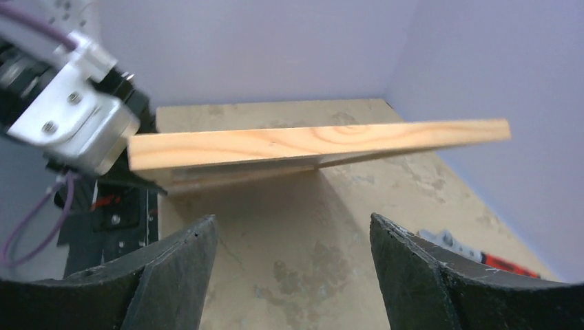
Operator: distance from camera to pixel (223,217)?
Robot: I'd estimate 55 cm.
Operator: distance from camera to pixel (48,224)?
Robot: I'd estimate 49 cm.
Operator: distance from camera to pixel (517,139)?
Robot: I'd estimate 62 cm.
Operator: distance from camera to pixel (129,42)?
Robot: I'd estimate 67 cm.
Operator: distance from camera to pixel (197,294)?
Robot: I'd estimate 12 cm.
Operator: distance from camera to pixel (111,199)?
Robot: I'd estimate 53 cm.
